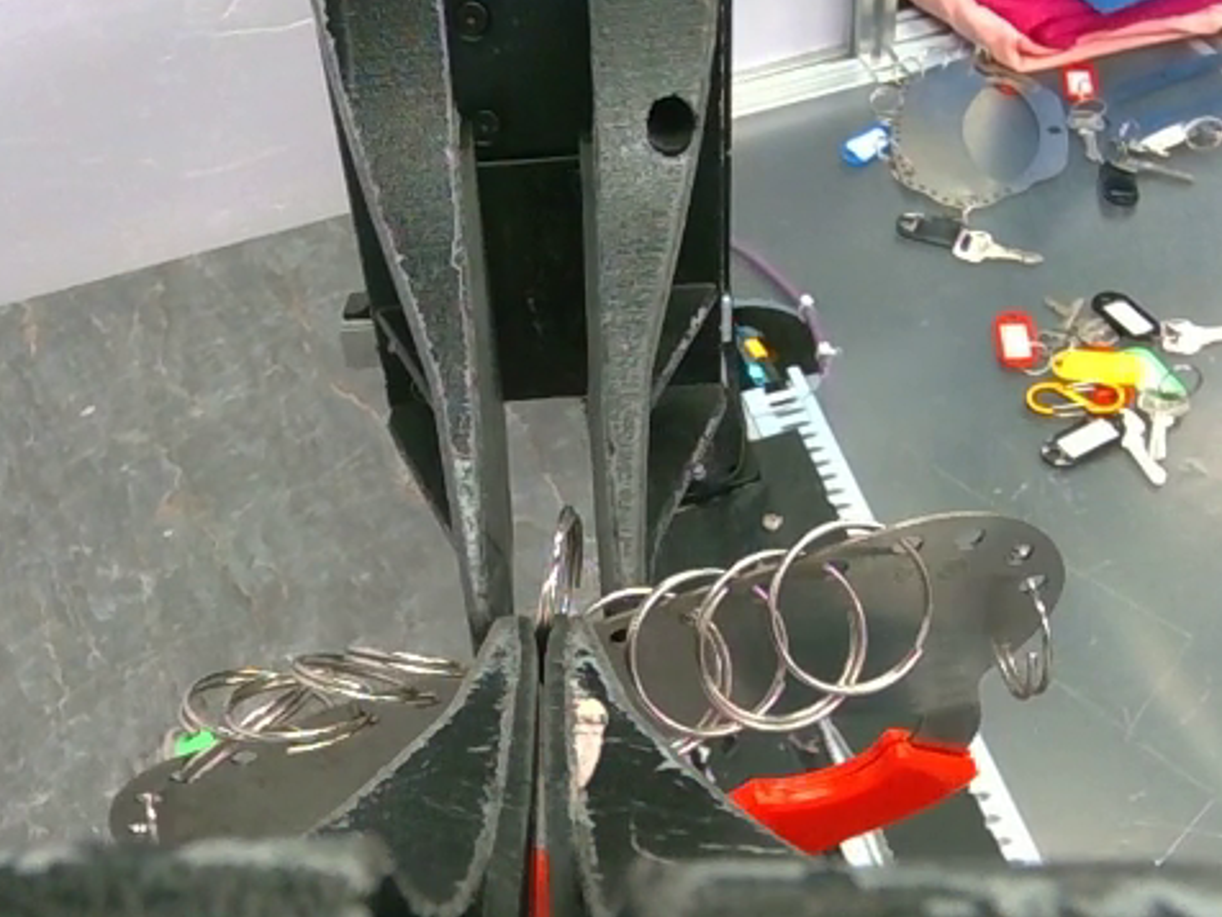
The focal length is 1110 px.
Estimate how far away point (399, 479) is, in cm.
67.6
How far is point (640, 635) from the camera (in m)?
0.156
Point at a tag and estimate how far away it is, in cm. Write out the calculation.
Position in the image: (1087, 437)
Edge pixels: (1042, 459), (1119, 424)
Apparent span = √((1119 - 1042)² + (459 - 424)²) = 85 px
Actual span ≈ 4.7 cm
Depth = focal length × actual span / apparent span = 1110 × 4.7 / 85 = 61.4 cm
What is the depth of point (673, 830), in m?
0.082
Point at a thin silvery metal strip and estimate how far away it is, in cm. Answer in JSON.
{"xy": [784, 412], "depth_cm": 65.8}
